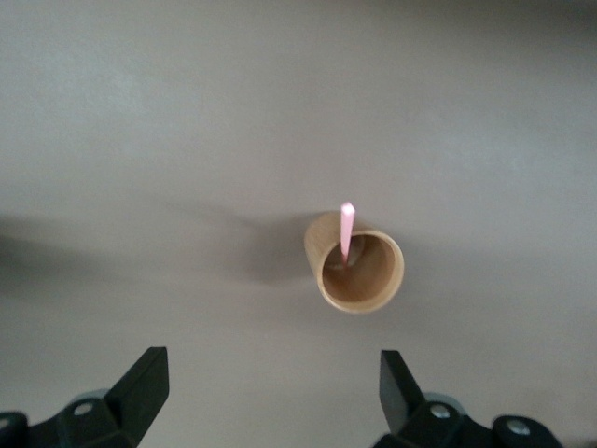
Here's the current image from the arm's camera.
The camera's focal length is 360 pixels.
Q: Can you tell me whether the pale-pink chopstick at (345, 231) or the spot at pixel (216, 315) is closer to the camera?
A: I'd say the pale-pink chopstick at (345, 231).
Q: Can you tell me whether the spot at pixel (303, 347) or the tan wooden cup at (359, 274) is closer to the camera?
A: I'd say the tan wooden cup at (359, 274).
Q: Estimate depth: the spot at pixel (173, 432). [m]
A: Its depth is about 0.486m.
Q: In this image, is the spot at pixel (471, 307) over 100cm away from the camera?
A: nope
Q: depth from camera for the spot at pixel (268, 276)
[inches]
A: Approximately 18.0in.
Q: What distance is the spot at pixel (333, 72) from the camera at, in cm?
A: Its depth is about 42.0cm.
